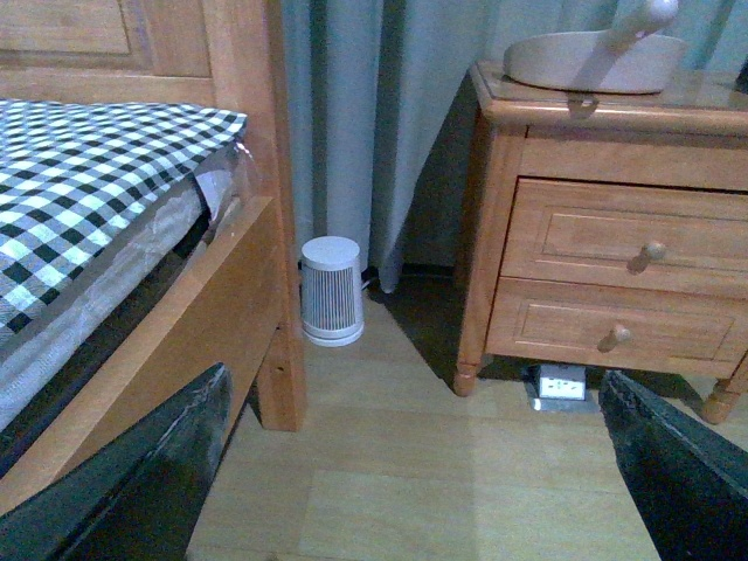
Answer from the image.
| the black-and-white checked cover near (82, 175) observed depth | 29.4 centimetres. |
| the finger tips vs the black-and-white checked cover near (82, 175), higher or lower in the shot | Lower. |
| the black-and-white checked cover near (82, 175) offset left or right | 19.4 centimetres left. |
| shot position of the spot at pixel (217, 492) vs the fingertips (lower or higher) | Lower. |
